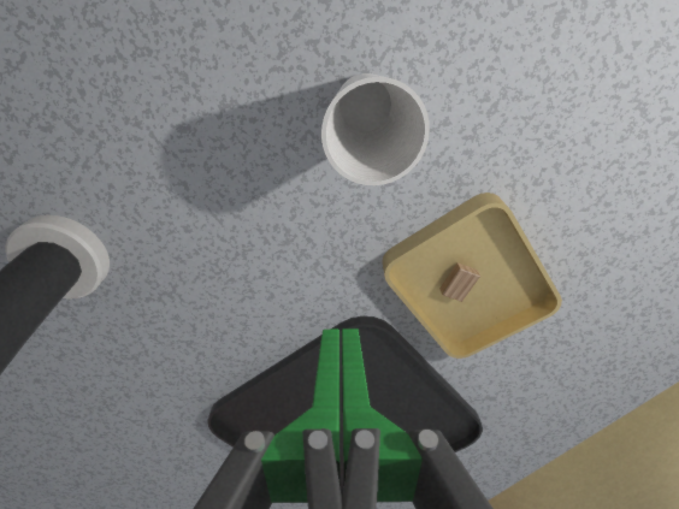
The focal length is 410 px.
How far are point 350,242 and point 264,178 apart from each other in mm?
108

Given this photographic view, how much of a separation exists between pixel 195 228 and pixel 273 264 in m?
0.087

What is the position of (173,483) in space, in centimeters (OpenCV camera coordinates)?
(-25.9, 35.8, 64.3)

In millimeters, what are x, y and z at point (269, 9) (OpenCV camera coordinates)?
(-54, -189, 314)

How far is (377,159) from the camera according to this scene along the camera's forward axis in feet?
1.030

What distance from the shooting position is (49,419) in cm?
55.9

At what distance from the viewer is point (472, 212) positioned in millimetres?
381

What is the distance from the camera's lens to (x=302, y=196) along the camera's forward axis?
395 mm

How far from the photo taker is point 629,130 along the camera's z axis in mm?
368

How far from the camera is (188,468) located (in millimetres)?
624

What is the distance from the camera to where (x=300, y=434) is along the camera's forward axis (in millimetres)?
102

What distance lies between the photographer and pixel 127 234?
413 millimetres

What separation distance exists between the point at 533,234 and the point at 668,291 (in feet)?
0.616

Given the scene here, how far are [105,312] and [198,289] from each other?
11.4cm

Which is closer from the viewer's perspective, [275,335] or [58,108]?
[58,108]
